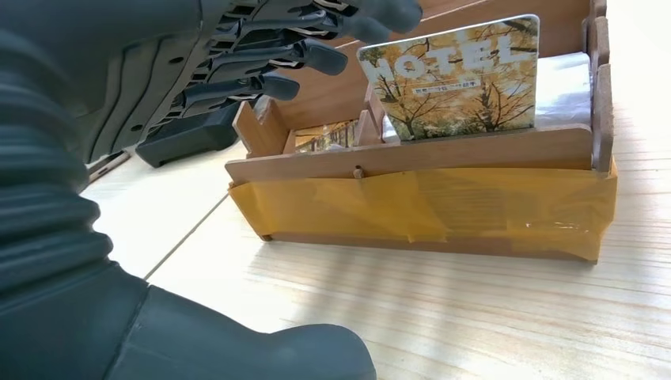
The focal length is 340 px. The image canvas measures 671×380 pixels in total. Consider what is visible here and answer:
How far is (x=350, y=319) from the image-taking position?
171 millimetres
